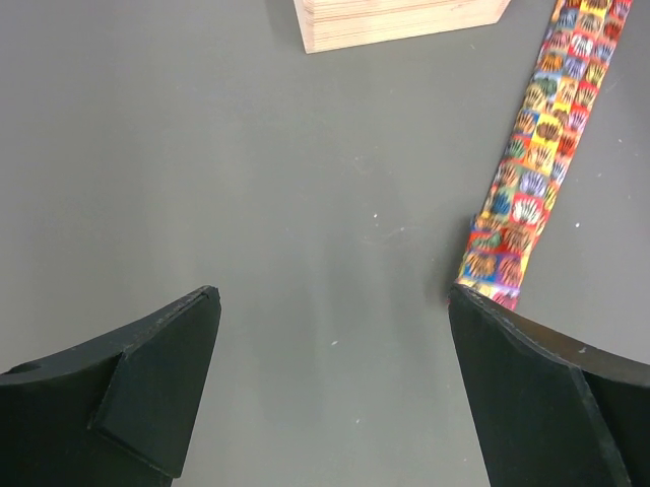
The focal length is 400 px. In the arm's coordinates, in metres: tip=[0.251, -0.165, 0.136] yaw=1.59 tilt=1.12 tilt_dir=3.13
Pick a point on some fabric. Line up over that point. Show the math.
Fabric: at (585, 27)
Spot straight below the gripper: (324, 318)
Offset right in the image: about 0.211 m
Offset up in the image: about 0.231 m
Image right, in the arm's axes = (cos(yaw), sin(yaw)) = (cos(1.59), sin(1.59)) = (-0.019, 1.000)
Image up, in the arm's axes = (-sin(yaw), cos(yaw)) = (-1.000, -0.019)
Move = offset right * image right + offset up * image up = 0.211 * (-0.019, 1.000) + 0.231 * (-1.000, -0.019) = (-0.235, 0.207) m
New position = tip + move = (0.251, -0.165) + (-0.235, 0.207) = (0.016, 0.042) m
Length of the move = sqrt((-0.235)^2 + 0.207^2) = 0.313 m
Lined up already (within 0.02 m)? 0.313 >= 0.02, so no
